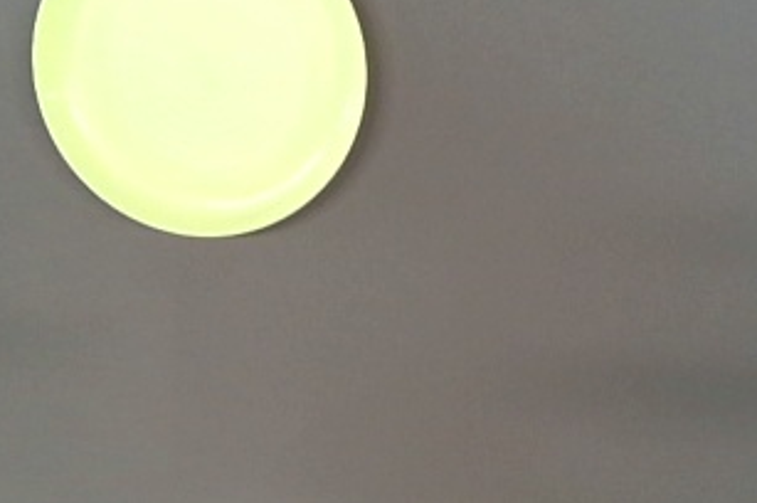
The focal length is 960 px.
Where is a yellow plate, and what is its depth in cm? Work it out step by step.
Pixel: (198, 45)
Endpoints: (33, 66), (363, 66)
Size in pixels = 363 - 33 = 330 px
Real size ≈ 18.6 cm
Distance from the camera = focal length · real size / size in pixels = 960 · 18.6 / 330 = 54.1 cm
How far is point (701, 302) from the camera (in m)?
0.582
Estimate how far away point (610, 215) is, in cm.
56.6
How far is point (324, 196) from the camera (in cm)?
56.9
